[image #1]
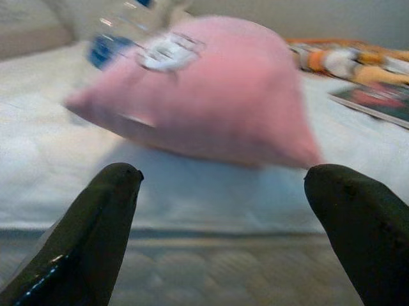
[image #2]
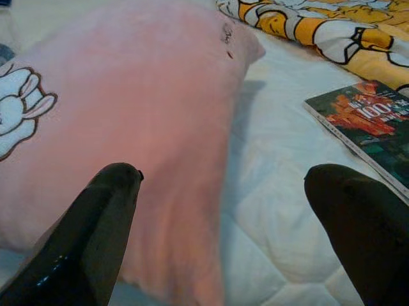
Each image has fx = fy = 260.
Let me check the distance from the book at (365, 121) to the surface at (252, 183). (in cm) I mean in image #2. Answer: 19.5 cm
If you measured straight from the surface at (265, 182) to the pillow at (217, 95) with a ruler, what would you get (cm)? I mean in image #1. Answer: 13.3 cm
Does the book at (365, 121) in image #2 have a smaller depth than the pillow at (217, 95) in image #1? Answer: no
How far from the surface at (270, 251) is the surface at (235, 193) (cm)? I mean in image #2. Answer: 7.0 cm
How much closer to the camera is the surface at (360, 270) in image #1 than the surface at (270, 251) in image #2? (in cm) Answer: 18.4 cm
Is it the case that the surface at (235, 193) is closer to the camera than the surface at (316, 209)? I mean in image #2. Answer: no
